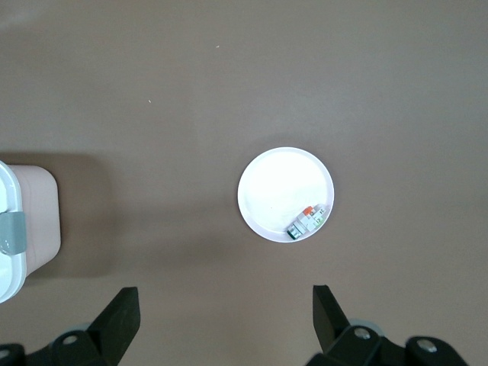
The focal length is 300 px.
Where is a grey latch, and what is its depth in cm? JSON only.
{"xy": [12, 221], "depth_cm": 43.6}
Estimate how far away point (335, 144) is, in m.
0.57
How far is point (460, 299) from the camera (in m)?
0.59
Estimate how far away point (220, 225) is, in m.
0.59
